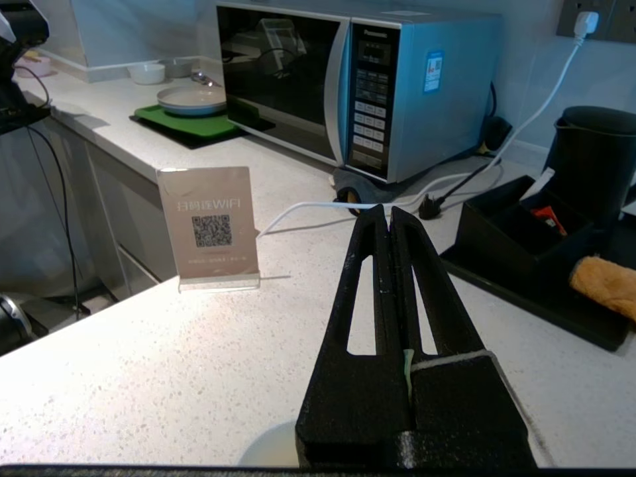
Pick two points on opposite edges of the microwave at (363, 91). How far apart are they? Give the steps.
Actual size ≈ 55.8 cm
Edges: (225, 85), (489, 97)
Apparent size = √((489 - 225)² + (97 - 85)²) = 264 px
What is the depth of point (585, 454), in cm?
38.2
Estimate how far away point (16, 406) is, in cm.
39.6
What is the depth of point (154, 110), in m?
1.078
